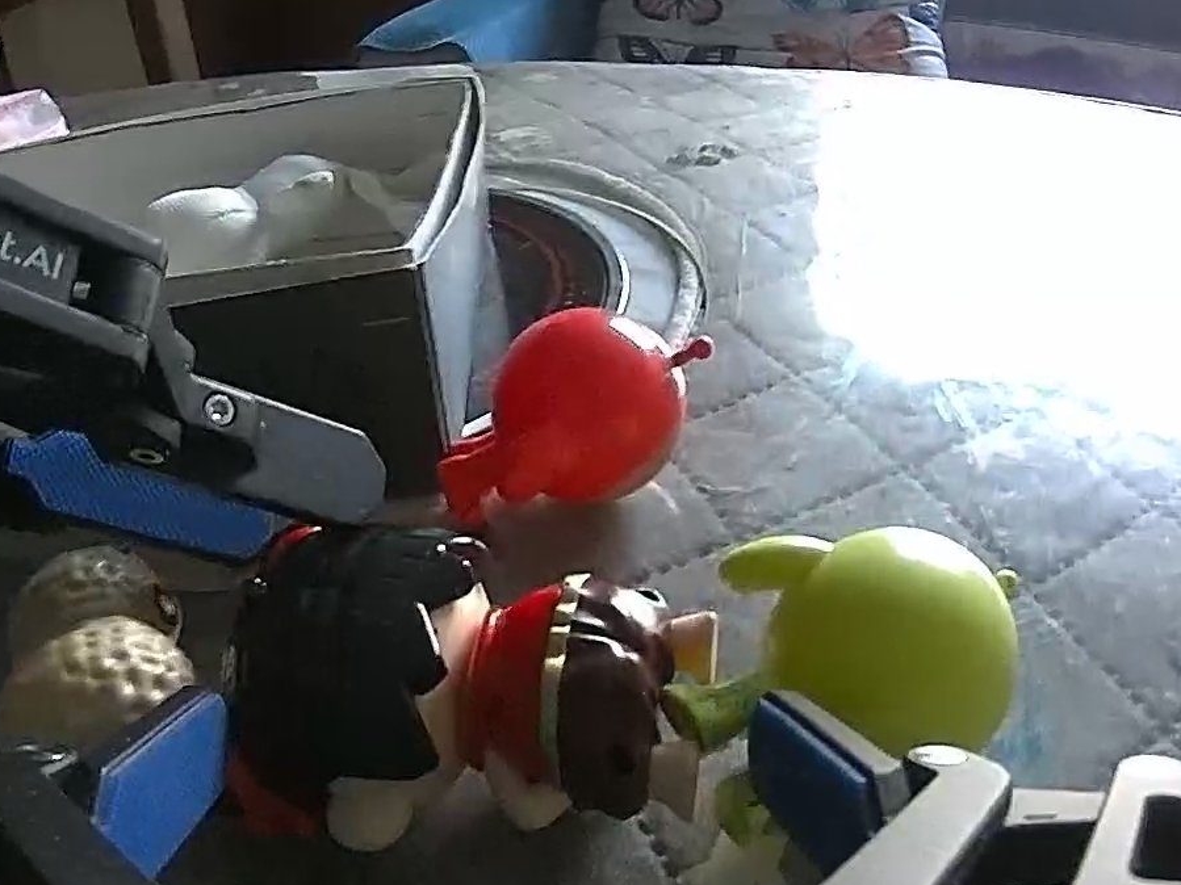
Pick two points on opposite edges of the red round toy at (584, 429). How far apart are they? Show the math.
Real size ≈ 4.5 cm
Edge pixels: (497, 378), (655, 472)
Size in pixels = sqrt((655 - 497)^2 + (472 - 378)^2) = 184 px
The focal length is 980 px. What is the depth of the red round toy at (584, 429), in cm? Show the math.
Depth = focal length * real size / size in pixels = 980 * 4.5 / 184 = 24.0 cm
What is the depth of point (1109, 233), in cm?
35.0
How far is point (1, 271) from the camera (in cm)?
10.9
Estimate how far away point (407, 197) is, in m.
0.371
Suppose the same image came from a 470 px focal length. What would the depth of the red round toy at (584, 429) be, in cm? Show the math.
Depth = focal length * real size / size in pixels = 470 * 4.5 / 184 = 11.5 cm
